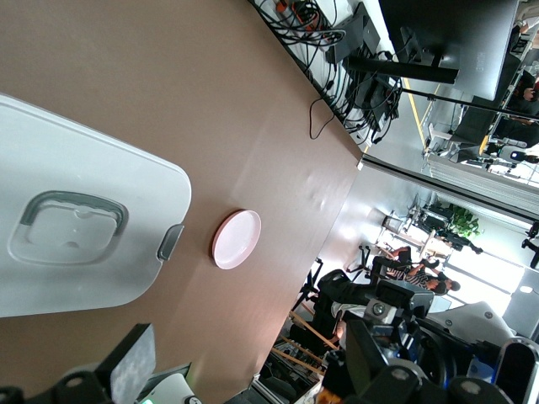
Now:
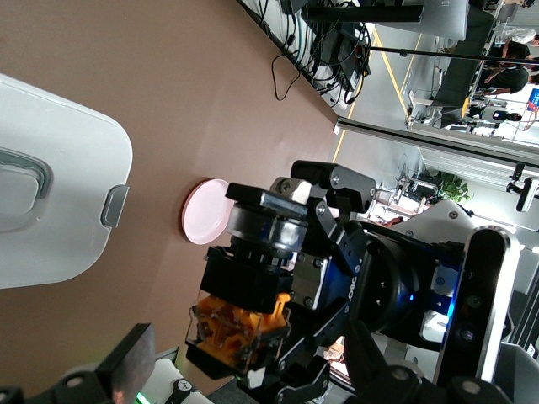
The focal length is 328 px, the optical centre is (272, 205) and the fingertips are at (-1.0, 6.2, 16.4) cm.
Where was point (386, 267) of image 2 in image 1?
[434, 357]
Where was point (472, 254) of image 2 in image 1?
[507, 361]
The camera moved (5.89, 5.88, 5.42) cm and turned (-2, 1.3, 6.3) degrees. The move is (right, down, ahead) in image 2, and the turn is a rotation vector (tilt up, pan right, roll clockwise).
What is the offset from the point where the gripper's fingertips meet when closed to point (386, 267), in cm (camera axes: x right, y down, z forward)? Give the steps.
In image 1: (434, 357)
Lens distortion: small
Without the rotation = (434, 357) rotated by (2, -1.3, -6.3) degrees = (437, 324)
Parallax in y = 324 - 267 = 57 px
Pixels from centre = 324 - 205 = 119 px
Depth = (focal length · move down - pixels from centre · move ahead) / parallax = (328 · 5.88 - 119 · 5.42) / 57 = (1928.64 - 644.98) / 57 = 1283.66 / 57 = 22.5 cm
Right of the camera = (x - centre x) · depth / focal length = (386 - 272) · 22.5 / 328 = 7.8 cm
Down from the camera = (y - centre y) · depth / focal length = (267 - 205) · 22.5 / 328 = 4.3 cm
Offset = (right, down, depth) - fingertips = (7.8, 4.3, 22.5) - (-1.0, 6.2, 16.4) = (8.8, -1.9, 6.1) cm
Is that point where the fingertips would close? no
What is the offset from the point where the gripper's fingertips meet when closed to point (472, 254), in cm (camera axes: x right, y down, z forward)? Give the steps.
In image 1: (507, 361)
Lens distortion: small
Without the rotation = (507, 361) rotated by (2, -1.3, -6.3) degrees = (507, 320)
Parallax in y = 320 - 254 = 66 px
Pixels from centre = 320 - 205 = 115 px
Depth = (focal length · move down - pixels from centre · move ahead) / parallax = (328 · 5.88 - 115 · 5.42) / 66 = (1928.64 - 623.3) / 66 = 1305.34 / 66 = 19.8 cm
Right of the camera = (x - centre x) · depth / focal length = (472 - 272) · 19.8 / 328 = 12.1 cm
Down from the camera = (y - centre y) · depth / focal length = (254 - 205) · 19.8 / 328 = 3.0 cm
Offset = (right, down, depth) - fingertips = (12.1, 3.0, 19.8) - (-1.0, 6.2, 16.4) = (13.1, -3.2, 3.4) cm
Is that point where the fingertips would close? no
